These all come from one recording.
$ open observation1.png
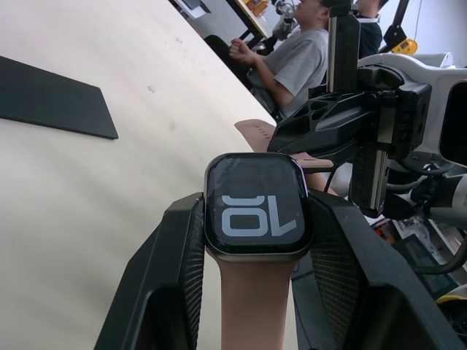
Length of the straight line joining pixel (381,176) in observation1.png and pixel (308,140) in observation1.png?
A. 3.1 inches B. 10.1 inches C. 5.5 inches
A
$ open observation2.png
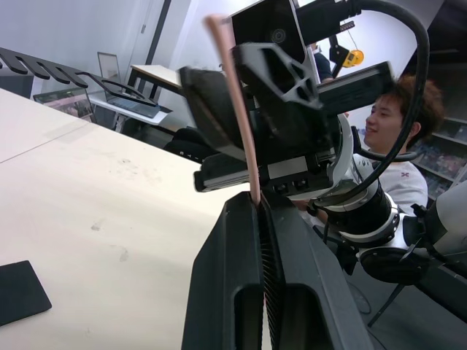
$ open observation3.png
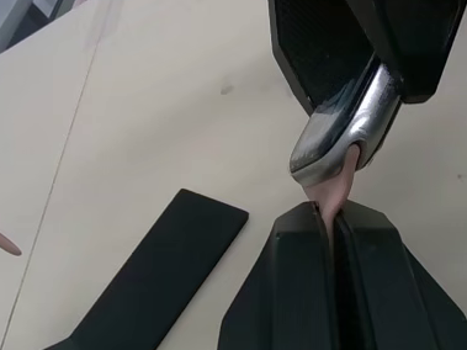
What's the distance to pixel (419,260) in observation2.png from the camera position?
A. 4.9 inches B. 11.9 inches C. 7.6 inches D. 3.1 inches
B
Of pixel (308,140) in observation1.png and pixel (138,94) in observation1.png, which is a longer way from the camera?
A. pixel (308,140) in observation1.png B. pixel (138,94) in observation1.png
B
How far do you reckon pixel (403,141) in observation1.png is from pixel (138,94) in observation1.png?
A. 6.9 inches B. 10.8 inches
B
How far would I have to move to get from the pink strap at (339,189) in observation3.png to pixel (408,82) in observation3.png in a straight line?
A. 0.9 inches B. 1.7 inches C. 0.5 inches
A
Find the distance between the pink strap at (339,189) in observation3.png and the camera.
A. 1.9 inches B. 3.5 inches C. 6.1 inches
B
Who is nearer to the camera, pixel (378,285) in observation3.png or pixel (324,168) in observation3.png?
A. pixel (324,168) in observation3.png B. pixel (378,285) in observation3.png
B
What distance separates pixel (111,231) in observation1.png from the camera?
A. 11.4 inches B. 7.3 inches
B
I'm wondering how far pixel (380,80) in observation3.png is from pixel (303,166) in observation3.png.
0.9 inches
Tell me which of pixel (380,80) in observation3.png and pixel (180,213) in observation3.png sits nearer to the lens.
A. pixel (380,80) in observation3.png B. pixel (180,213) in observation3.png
A
